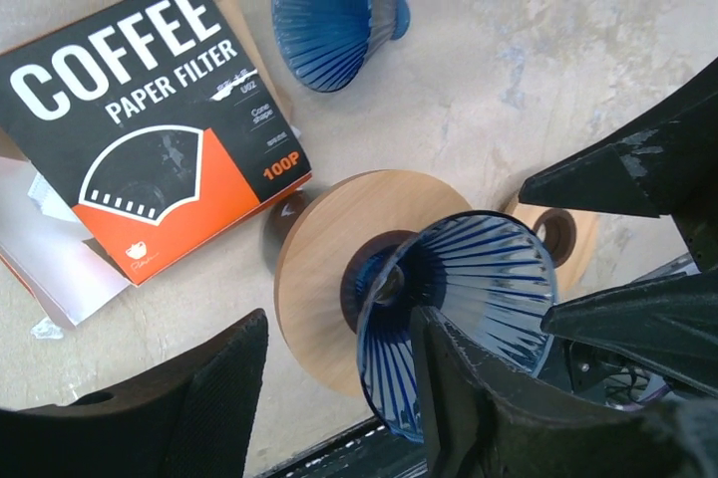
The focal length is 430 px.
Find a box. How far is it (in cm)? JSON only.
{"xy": [129, 100], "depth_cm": 23.4}
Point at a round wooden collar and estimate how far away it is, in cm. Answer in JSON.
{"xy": [385, 201], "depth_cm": 20.7}
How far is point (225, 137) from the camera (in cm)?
25.5
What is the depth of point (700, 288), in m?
0.137
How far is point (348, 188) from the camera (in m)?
0.198
